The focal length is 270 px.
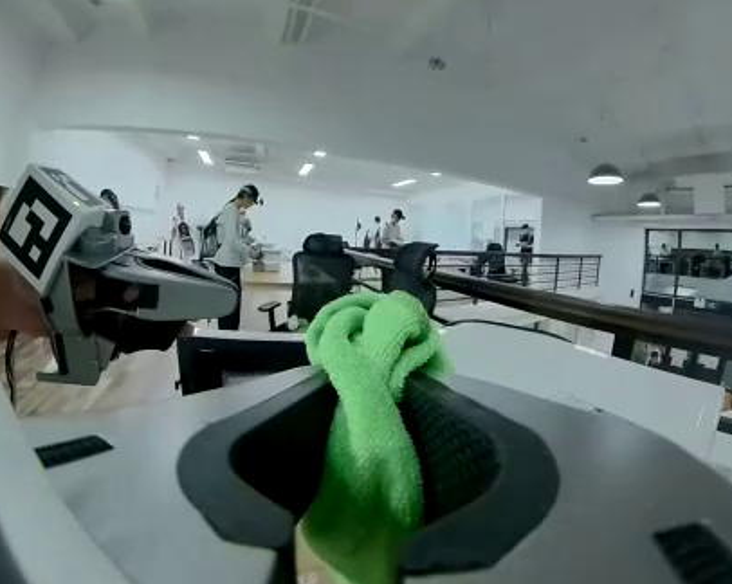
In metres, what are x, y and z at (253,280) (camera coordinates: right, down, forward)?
(-1.002, -0.083, 2.354)

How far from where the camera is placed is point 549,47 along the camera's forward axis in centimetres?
201.7

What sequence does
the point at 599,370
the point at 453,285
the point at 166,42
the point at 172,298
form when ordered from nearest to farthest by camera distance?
the point at 172,298 → the point at 599,370 → the point at 453,285 → the point at 166,42

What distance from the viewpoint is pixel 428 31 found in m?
2.19

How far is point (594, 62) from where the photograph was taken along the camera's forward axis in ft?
6.50

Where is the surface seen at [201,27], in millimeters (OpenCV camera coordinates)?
(-1984, -2936, 1965)

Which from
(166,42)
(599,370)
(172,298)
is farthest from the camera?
(166,42)

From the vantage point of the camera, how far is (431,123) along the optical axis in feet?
10.80

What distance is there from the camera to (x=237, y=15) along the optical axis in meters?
1.93

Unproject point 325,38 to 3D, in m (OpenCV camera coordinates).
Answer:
(-0.522, -3.016, 2.414)

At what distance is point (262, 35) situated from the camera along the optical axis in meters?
2.23

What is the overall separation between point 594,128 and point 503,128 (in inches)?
64.86

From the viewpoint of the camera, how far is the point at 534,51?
2.14m

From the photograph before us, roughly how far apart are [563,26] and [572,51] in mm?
438

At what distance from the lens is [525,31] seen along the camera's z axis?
6.207 feet

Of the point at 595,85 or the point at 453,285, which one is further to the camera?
the point at 595,85

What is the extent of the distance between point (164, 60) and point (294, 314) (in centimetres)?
326.8

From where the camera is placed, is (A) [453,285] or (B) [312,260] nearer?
(A) [453,285]

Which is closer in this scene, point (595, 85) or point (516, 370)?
point (516, 370)

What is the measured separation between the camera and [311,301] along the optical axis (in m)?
2.22

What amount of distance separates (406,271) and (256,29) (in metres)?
3.44

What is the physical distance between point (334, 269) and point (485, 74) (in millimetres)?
3299

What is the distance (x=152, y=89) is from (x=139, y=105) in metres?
0.24
